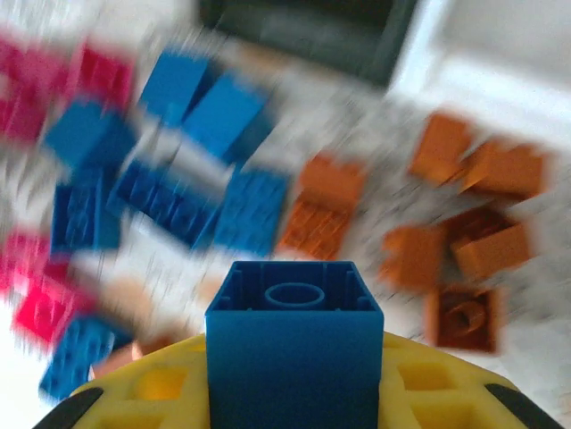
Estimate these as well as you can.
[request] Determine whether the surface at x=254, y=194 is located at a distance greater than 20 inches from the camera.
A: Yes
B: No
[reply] B
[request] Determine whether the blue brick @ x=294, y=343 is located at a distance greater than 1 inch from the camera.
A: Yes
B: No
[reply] A
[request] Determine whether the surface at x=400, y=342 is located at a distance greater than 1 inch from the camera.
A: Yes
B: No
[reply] A
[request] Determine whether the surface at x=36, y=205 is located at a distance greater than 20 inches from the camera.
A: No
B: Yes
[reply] A
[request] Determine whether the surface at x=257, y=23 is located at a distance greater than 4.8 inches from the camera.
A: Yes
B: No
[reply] A
